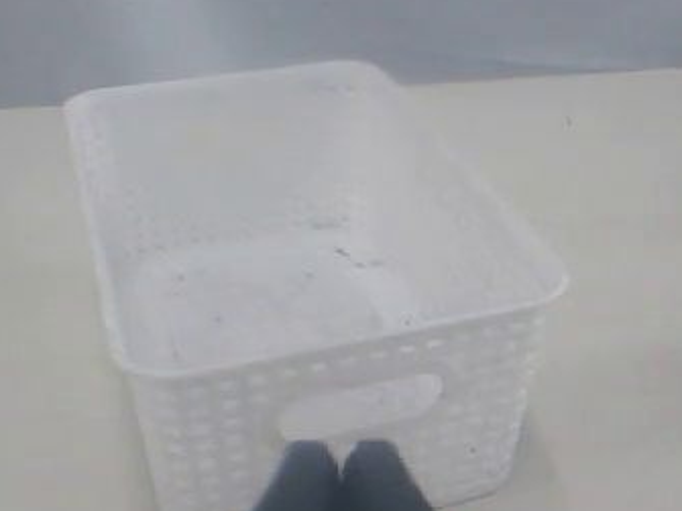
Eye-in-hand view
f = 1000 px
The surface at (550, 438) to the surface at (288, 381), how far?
The direct distance between the surface at (550, 438) and the surface at (288, 381) works out to 14.4 cm.
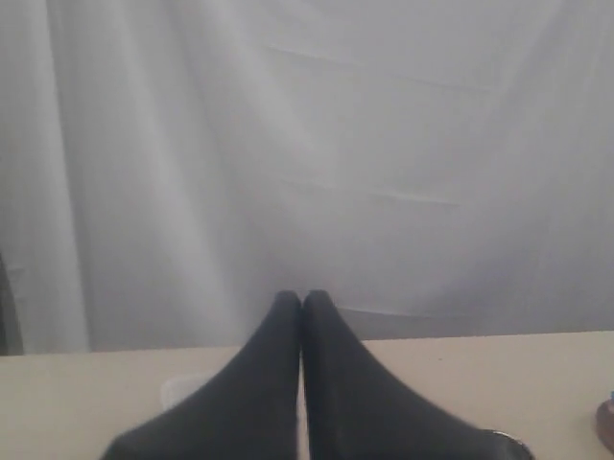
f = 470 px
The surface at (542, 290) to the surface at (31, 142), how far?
The direct distance between the surface at (542, 290) and the surface at (31, 142) works out to 104.5 cm.
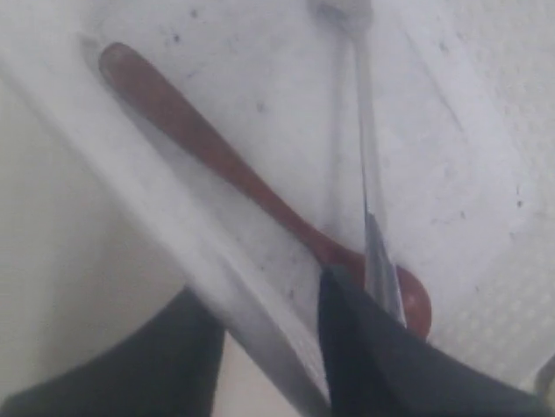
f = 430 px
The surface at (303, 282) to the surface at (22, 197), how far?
The direct distance between the surface at (303, 282) and the surface at (22, 197) works out to 12.6 cm.
